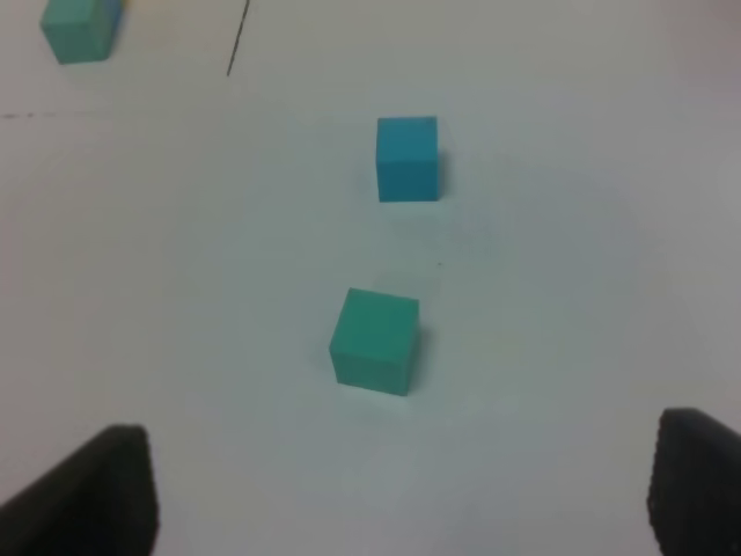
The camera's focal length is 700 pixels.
If you stood in front of the camera looking at it, would the green block at <75, 26> be on your left? Return JSON.
=> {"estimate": "no"}
If a sheet were pulled sideways across the picture so it covered the blue block at <408, 170> before the green block at <75, 26>, which side would it come from, left or right? Return JSON.
=> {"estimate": "right"}
If the teal-green cube at <372, 348> and the green block at <75, 26> swapped places, would the teal-green cube at <372, 348> look smaller to the camera afterward? Return JSON.
=> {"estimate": "yes"}
If the only one of the teal-green cube at <372, 348> and the green block at <75, 26> left unmoved is the one nearest the lens, is the teal-green cube at <372, 348> left unmoved? Return JSON.
=> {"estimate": "yes"}
